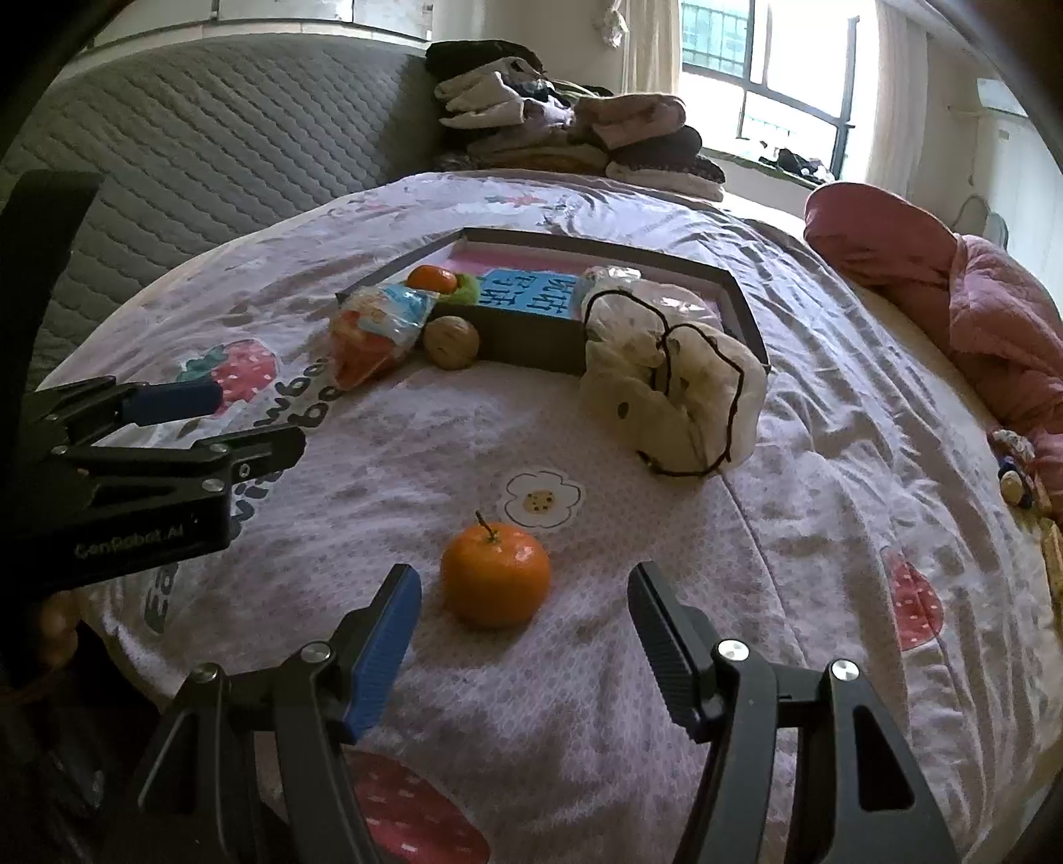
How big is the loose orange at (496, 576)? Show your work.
Physical size ≈ 3.7 cm
Edges: (442, 558), (546, 594)
Size in the image = sqrt((546 - 442)^2 + (594 - 558)^2) = 110 px
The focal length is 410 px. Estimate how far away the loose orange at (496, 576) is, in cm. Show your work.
Depth = focal length * physical size / size in the image = 410 * 3.7 / 110 = 13.8 cm
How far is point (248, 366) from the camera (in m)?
0.238
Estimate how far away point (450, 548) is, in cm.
13.7
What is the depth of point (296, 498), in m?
0.169
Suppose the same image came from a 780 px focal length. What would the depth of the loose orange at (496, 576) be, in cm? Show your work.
Depth = focal length * physical size / size in the image = 780 * 3.7 / 110 = 26.2 cm
